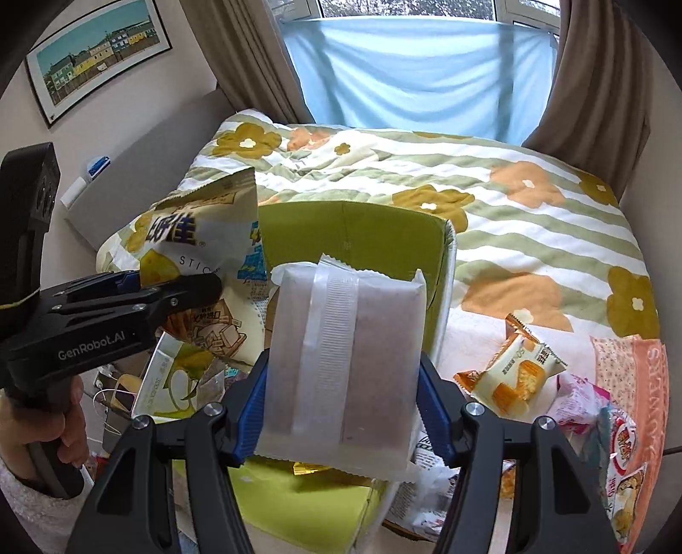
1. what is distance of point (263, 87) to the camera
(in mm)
1002 mm
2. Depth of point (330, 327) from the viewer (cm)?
10.5 cm
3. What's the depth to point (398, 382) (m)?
0.101 m
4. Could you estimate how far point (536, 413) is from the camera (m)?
0.208 m
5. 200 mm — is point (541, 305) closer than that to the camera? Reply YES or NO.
NO
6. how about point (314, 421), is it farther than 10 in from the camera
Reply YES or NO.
NO
